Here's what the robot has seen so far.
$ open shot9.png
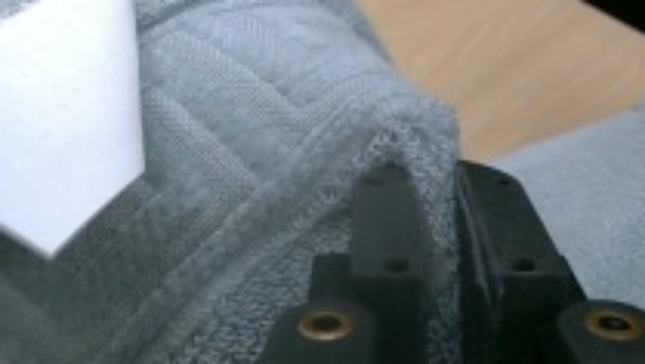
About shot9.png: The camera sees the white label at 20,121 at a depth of 0.099 m.
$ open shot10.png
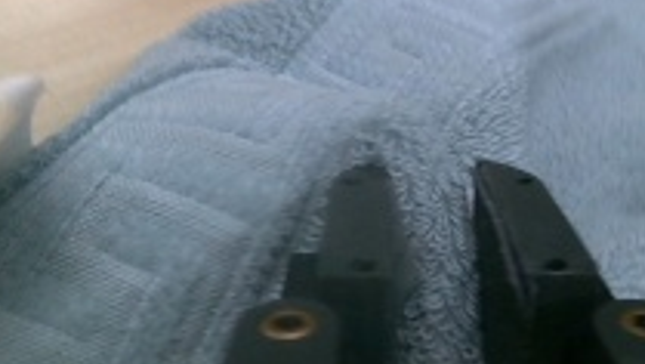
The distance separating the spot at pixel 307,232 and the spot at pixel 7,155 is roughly 0.091 m.
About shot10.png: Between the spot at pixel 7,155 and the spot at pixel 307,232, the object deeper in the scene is the spot at pixel 7,155.
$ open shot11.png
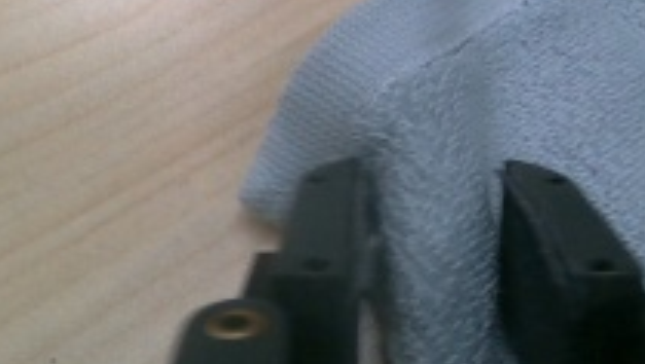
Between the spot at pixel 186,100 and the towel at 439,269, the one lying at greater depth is the spot at pixel 186,100.
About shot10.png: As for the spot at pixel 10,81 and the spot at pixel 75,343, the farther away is the spot at pixel 10,81.
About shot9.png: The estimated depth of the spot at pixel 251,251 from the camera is 0.114 m.
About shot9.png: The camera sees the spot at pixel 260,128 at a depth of 0.118 m.
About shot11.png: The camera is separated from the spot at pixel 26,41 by 0.138 m.
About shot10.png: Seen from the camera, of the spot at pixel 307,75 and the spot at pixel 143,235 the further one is the spot at pixel 307,75.
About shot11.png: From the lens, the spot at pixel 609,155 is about 0.109 m away.
